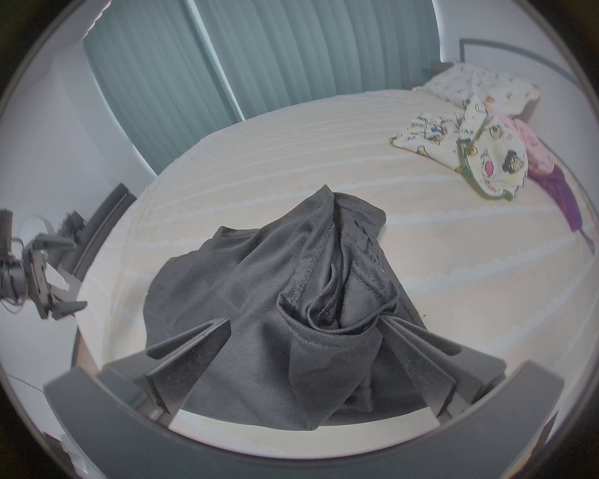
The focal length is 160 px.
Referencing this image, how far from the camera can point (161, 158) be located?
60.32 inches

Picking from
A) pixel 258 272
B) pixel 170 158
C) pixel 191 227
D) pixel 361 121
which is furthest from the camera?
pixel 170 158

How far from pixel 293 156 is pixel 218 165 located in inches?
10.80

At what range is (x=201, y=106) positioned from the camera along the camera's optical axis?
110.0 cm

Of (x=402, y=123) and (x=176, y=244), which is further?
(x=402, y=123)

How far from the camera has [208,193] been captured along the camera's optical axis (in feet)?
1.135

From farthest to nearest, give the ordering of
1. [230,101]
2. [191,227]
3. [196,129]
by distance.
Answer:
[196,129] → [230,101] → [191,227]

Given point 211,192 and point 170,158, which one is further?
point 170,158

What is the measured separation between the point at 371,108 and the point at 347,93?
0.870 metres

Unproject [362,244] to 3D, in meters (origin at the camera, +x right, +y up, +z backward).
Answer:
(0.051, -0.004, -0.124)

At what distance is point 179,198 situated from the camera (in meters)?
0.394

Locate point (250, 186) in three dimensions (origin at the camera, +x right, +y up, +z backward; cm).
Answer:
(-9.8, 10.8, -30.8)

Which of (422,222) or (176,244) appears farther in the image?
(176,244)

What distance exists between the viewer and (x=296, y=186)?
0.867 feet

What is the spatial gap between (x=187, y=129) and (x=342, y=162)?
6.241ft

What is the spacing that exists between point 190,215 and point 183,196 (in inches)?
5.58

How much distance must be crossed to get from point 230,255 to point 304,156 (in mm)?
273

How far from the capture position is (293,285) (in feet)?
0.372

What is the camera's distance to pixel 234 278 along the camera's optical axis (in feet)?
0.444

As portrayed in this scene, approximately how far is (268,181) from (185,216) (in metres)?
0.207

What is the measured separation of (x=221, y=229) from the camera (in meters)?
0.205

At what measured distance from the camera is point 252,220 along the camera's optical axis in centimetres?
24.1

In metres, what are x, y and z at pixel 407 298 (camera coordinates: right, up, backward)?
(0.097, -0.052, -0.124)
